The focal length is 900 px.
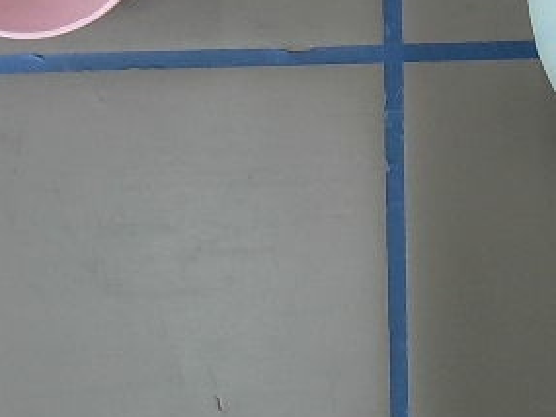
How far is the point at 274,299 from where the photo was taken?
50.3 cm

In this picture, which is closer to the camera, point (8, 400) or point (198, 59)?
point (198, 59)

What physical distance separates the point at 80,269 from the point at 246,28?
0.16 meters

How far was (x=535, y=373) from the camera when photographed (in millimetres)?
493

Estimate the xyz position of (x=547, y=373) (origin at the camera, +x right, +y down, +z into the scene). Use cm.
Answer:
(14.9, 9.2, 49.2)

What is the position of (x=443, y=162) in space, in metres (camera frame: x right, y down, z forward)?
(0.089, -0.025, 0.477)

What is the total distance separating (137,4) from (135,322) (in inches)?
6.88

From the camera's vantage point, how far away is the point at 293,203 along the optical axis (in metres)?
0.49

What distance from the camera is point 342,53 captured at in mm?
473

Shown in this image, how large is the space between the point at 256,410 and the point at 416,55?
0.22 meters

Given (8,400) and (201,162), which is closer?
(201,162)

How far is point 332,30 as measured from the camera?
47.1cm

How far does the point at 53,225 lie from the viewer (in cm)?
50.9

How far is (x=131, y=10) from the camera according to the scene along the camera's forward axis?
481 millimetres

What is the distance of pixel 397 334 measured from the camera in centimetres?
49.8

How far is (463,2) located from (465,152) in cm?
7.9

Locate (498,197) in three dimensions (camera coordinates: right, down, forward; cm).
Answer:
(11.8, -0.6, 47.7)

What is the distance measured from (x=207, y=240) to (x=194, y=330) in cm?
5.2

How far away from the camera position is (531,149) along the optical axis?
1.543ft

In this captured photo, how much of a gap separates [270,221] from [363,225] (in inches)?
2.01
